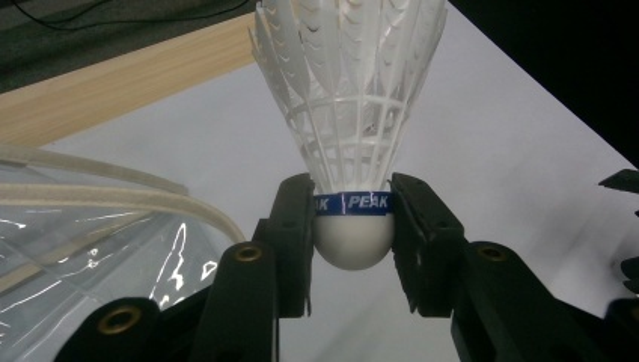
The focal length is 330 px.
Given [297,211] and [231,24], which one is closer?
[297,211]

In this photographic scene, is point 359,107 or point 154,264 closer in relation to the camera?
point 359,107

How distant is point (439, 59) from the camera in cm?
48.5

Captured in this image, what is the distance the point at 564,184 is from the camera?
424 mm

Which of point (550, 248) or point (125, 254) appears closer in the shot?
point (125, 254)

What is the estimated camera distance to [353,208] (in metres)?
0.091

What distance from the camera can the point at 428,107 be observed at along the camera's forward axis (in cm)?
44.1

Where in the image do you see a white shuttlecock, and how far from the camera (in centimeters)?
(347, 113), 9.0 centimeters

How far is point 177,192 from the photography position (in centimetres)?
31.4

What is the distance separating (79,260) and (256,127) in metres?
0.214

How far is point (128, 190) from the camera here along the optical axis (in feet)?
0.492

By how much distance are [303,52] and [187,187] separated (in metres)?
0.286

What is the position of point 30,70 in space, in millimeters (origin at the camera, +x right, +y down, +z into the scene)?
(-986, -378, 1108)

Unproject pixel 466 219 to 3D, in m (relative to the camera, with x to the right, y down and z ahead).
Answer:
(0.170, 0.045, 0.379)

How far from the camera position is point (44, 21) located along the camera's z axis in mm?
1192

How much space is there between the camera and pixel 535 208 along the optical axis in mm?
402

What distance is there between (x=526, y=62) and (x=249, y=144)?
45.9cm

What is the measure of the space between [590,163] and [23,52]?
5.303 feet
